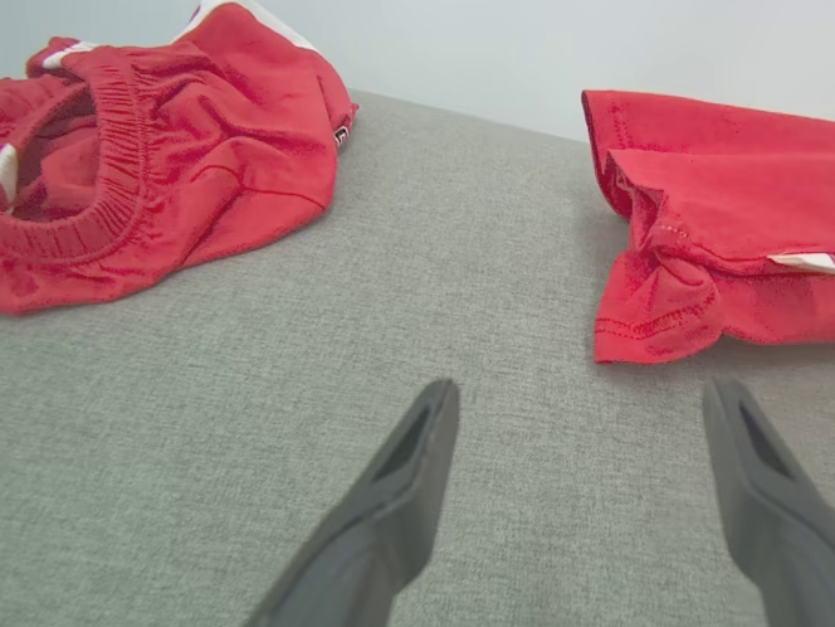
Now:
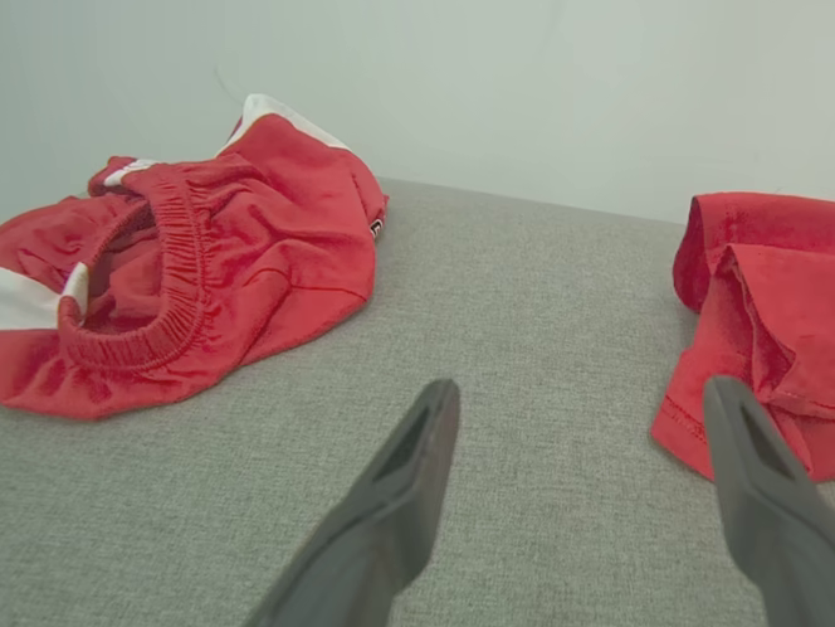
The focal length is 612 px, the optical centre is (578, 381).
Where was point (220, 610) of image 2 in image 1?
[144, 520]
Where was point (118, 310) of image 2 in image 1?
[51, 200]
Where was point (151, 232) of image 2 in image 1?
[91, 119]
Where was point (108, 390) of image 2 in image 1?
[34, 284]
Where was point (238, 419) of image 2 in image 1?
[176, 324]
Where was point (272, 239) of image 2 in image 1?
[223, 135]
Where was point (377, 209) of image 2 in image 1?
[344, 116]
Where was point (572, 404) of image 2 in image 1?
[540, 331]
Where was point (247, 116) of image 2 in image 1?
[205, 3]
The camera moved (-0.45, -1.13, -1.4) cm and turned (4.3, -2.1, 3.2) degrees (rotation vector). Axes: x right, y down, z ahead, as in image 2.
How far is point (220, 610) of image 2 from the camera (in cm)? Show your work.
Same point in image 1: (144, 520)
Lens distortion: too large to triangulate
Depth ≈ 18.7 cm
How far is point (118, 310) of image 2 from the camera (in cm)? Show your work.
Same point in image 1: (51, 200)
Lens distortion: too large to triangulate
Depth ≈ 26.2 cm
